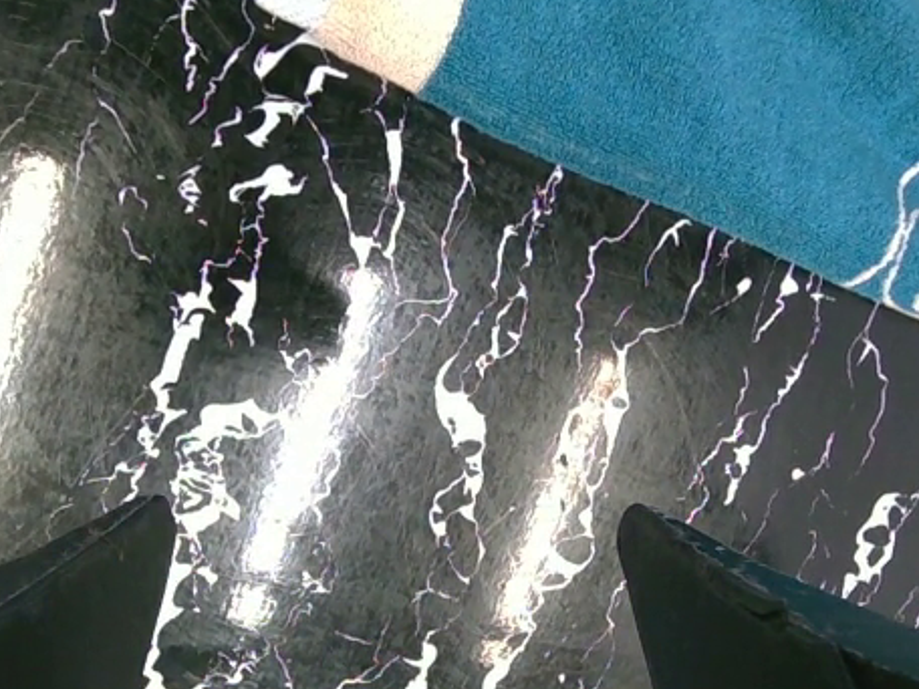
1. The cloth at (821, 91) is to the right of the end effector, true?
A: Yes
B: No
A
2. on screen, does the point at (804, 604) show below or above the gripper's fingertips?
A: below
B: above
A
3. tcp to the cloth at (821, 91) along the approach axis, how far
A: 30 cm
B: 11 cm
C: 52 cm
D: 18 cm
D
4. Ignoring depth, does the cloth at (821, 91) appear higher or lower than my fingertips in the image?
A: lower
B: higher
B
